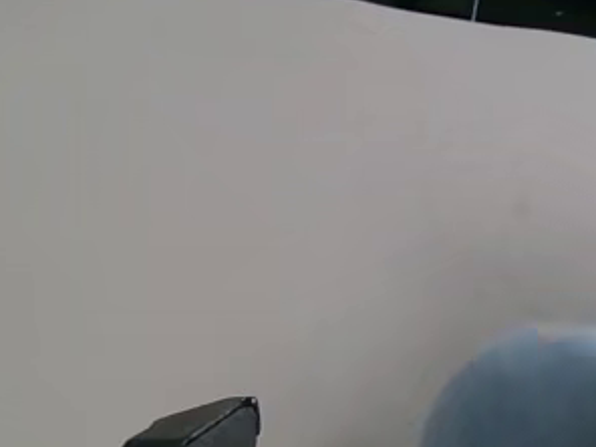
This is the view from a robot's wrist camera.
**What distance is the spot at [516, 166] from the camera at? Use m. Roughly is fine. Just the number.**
0.39

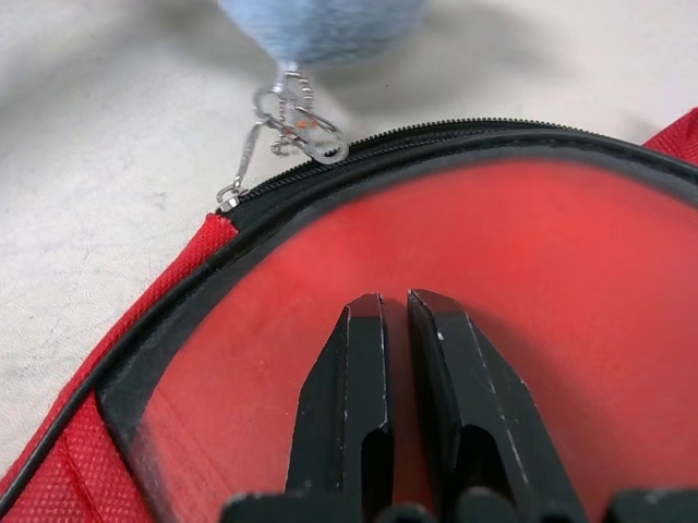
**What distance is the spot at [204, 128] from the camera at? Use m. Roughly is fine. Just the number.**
0.15

